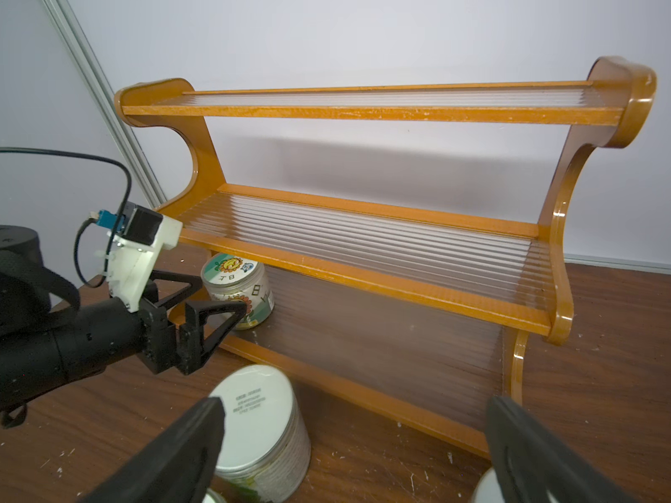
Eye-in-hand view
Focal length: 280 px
How far away from the viewer does pixel [473, 415] sit in meters?
0.319 m
how far away is pixel [502, 302] from the camera in this shot
Answer in meters.
0.234 m
Could you tell me how far apart pixel [655, 19] and pixel [72, 395] really are in meters?
0.860 m
Which is nearer in depth, pixel [86, 124] or pixel [245, 426]?
Pixel [245, 426]
From the camera's point of view, is pixel [252, 54] or pixel [655, 19] farther away?
Pixel [252, 54]
i need the depth for pixel [72, 395]
Answer in meters.
0.395 m
